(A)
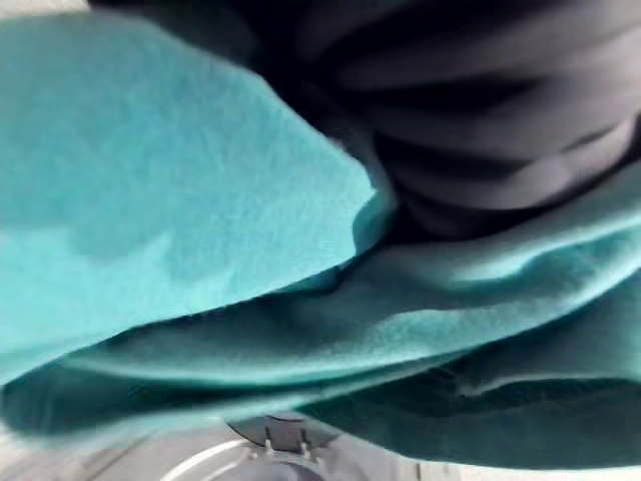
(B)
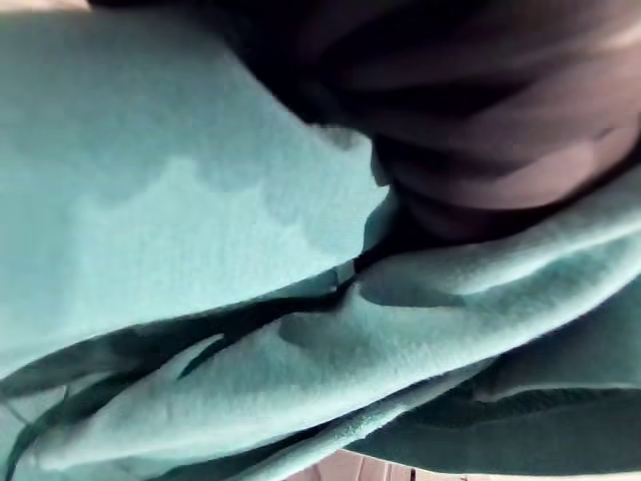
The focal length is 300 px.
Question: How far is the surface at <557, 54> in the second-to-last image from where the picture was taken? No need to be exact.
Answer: 6 centimetres

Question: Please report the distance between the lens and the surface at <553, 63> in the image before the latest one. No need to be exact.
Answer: 6 centimetres

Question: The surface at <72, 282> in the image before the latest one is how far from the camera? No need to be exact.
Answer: 6 centimetres

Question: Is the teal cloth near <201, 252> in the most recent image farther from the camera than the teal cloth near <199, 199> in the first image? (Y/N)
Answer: Y

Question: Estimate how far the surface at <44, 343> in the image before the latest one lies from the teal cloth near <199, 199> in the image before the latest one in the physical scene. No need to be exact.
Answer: 5 centimetres

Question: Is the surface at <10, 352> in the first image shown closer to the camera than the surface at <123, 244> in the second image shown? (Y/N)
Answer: Y

